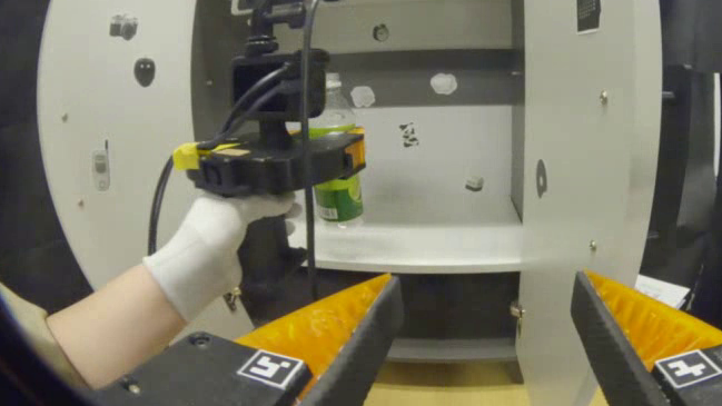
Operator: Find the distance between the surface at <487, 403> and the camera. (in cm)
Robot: About 50.4 centimeters
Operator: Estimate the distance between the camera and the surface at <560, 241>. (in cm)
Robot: About 25.3 centimeters
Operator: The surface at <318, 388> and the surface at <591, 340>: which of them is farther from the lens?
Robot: The surface at <591, 340>
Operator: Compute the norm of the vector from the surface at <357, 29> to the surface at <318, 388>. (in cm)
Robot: About 69.2 centimeters
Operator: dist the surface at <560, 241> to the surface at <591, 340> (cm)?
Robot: About 16.7 centimeters
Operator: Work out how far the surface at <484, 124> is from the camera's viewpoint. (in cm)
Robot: About 63.1 centimeters
